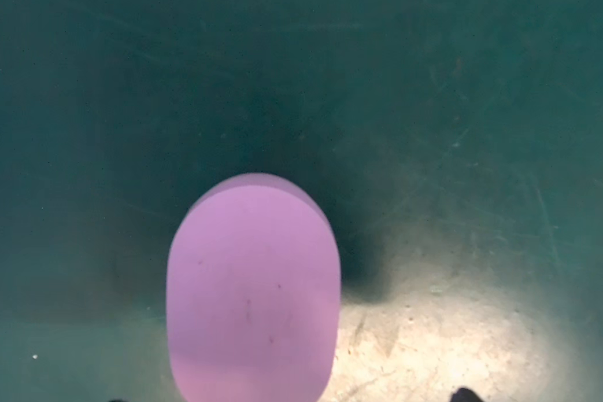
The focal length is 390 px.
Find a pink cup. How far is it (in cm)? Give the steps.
Pixel: (252, 268)
Edges: (166, 303), (339, 303)
Apparent size = 339 - 166 = 173 px
Actual size: about 4.1 cm
Distance = focal length * actual size / apparent size = 390 * 4.1 / 173 = 9.2 cm
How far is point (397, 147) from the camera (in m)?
0.111
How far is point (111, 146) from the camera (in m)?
0.109
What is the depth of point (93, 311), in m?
0.118
